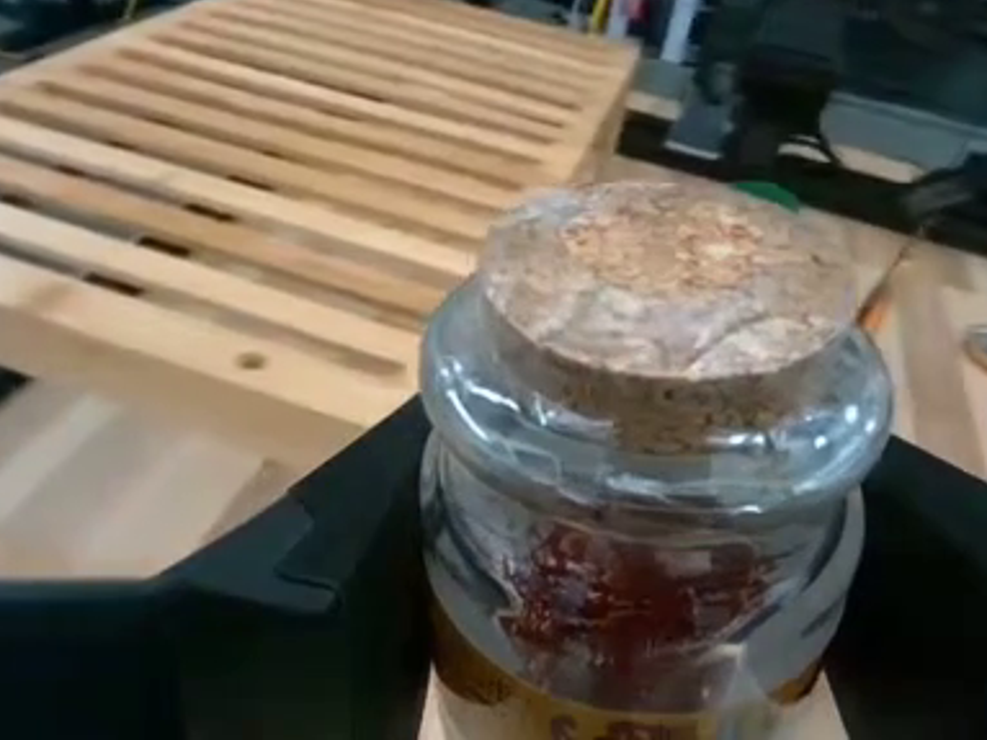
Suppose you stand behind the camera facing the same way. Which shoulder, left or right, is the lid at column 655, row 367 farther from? Left
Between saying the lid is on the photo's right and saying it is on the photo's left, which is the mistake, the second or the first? The second
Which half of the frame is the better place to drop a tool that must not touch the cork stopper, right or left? Left
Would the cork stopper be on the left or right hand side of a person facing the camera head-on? Left
